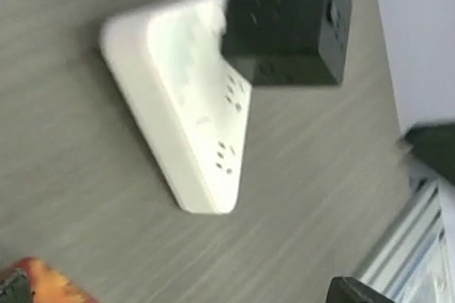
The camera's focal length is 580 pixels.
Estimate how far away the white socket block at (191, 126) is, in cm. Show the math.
True span ≈ 12.6 cm
Endpoints: (160, 4), (213, 212)
Span in the image = √((213 - 160)² + (212 - 4)²) = 215 px
Distance from the camera = focal length × true span / span in the image = 580 × 12.6 / 215 = 34.0 cm
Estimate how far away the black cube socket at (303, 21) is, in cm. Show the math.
True span ≈ 7.3 cm
Endpoints: (227, 21), (348, 21)
Span in the image = 348 - 227 = 121 px
Distance from the camera = focal length × true span / span in the image = 580 × 7.3 / 121 = 35.0 cm
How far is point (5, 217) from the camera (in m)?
0.28
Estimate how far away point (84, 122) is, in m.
0.32
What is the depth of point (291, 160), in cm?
47.2
